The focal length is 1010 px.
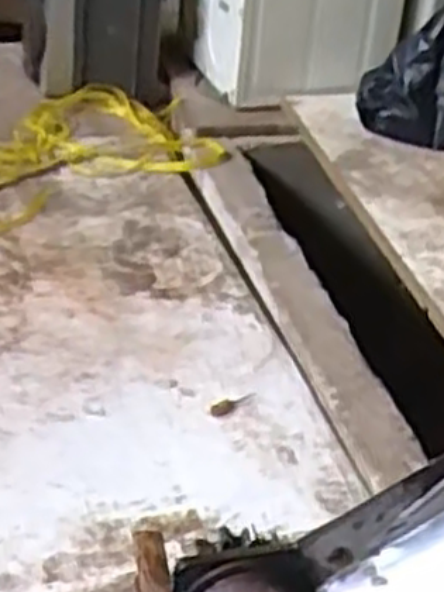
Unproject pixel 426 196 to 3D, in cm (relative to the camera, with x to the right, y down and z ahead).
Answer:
(30.3, -14.8, 148.7)

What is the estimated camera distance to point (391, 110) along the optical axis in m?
1.591

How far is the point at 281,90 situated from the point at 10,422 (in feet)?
2.875

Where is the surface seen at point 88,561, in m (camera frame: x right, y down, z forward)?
(-0.116, 0.232, 0.896)

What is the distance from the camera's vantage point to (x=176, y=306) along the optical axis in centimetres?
125.9

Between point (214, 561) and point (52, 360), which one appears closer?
point (214, 561)

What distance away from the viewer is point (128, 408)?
1086 mm

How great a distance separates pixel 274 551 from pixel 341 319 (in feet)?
2.244

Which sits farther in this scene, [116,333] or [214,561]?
[116,333]

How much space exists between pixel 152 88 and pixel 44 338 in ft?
3.633

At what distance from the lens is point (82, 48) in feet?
5.605

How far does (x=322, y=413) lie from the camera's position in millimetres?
1094

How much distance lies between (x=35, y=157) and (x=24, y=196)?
118 mm

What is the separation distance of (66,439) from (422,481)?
21.69 inches

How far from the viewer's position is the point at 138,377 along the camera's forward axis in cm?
112.7

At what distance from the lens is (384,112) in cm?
159.0

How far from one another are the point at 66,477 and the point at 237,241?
1.609 ft

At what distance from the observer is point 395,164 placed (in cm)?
154.7

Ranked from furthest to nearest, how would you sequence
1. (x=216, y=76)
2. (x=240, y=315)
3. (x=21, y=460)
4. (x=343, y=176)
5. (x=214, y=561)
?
(x=216, y=76) > (x=343, y=176) > (x=240, y=315) > (x=21, y=460) > (x=214, y=561)

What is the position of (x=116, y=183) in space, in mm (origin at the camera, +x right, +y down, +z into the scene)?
(-157, -167, 1525)

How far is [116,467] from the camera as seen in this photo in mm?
992

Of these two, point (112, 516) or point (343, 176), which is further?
point (343, 176)

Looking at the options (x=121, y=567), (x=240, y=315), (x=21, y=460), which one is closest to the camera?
(x=121, y=567)
